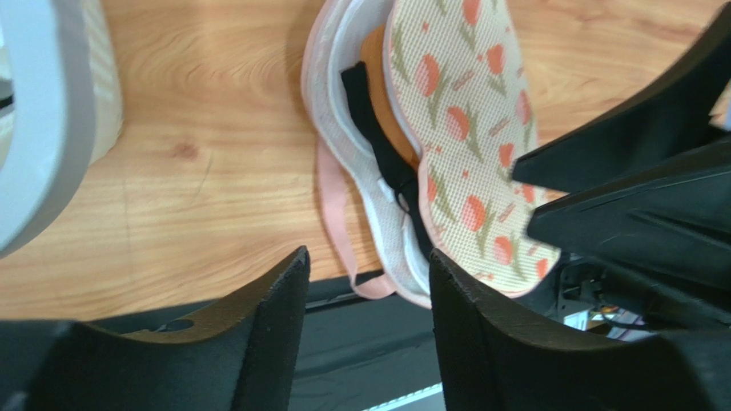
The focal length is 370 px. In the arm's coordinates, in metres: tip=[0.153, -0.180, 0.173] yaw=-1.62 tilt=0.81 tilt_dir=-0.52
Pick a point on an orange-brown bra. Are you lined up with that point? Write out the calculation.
Orange-brown bra: pixel (378, 64)
Going straight down, the gripper lands at: (280, 199)
Offset right in the image ≈ 0.062 m
Offset up in the image ≈ 0.101 m
Image right, in the arm's axes = (cos(yaw), sin(yaw)) = (cos(-1.62), sin(-1.62)) = (-0.049, -0.999)
Image up, in the arm's axes = (-sin(yaw), cos(yaw)) = (0.999, -0.049)
Move = offset right × image right + offset up × image up = 0.062 × (-0.049, -0.999) + 0.101 × (0.999, -0.049) = (0.098, -0.067) m
Target = tip + move = (0.153, -0.180) + (0.098, -0.067) = (0.251, -0.247) m
Distance to move = √(0.098² + (-0.067)²) = 0.119 m
Lined up (within 0.02 m)? 0.119 ≥ 0.02, so no
